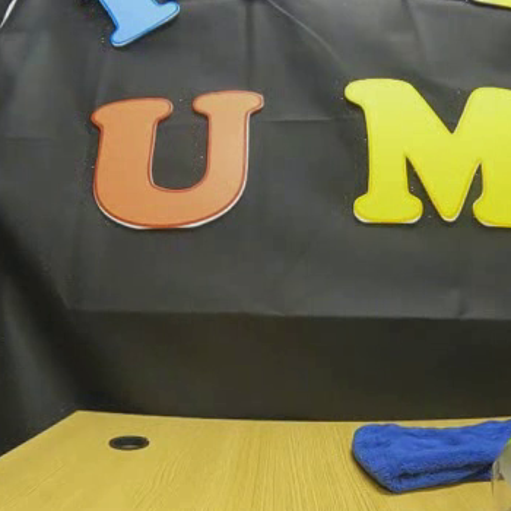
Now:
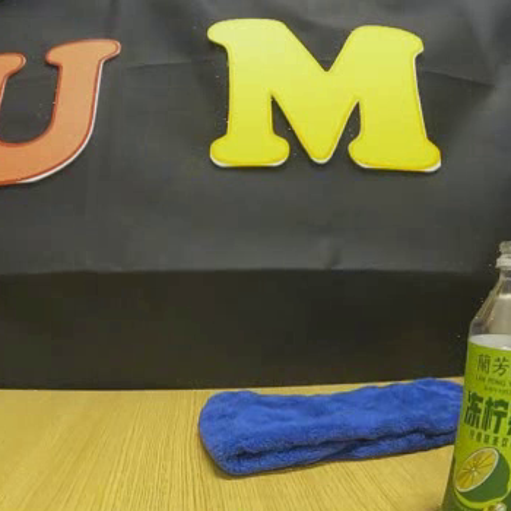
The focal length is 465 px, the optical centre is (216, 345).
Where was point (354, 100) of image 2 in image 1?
[476, 161]
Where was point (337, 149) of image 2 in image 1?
[464, 208]
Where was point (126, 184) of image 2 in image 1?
[281, 235]
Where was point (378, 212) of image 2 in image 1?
[498, 266]
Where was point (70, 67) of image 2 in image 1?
[218, 118]
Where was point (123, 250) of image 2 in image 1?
[279, 295]
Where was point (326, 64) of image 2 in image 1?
[451, 126]
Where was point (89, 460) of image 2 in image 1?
[270, 481]
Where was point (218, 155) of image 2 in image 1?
[361, 211]
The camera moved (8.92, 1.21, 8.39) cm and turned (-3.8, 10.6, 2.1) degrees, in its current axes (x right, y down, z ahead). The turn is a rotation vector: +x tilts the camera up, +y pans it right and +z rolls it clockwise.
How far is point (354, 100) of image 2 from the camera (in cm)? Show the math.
Match in image 1: (476, 161)
Lens distortion: too large to triangulate
Depth by eye ≈ 57.7 cm
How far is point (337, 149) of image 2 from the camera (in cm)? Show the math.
Match in image 1: (464, 208)
Lens distortion: too large to triangulate
Depth by eye ≈ 59.1 cm
